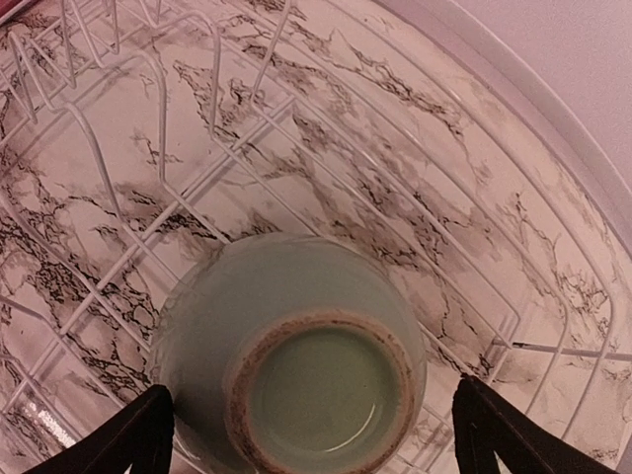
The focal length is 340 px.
[request] Which direction in the image, down or up, should the dish rack located at <36, 98> be moved toward the smooth pale green cup located at <288, 355>?
[reply] Down.
[request] To reach the smooth pale green cup located at <288, 355>, which way would the dish rack located at <36, 98> need to slide across the image, right or left?
[reply] Right.
[request] Would a 5.2 cm advance of the gripper push its fingertips past the spot where they're even with the dish rack located at <36, 98>? Return a boolean.
[reply] False
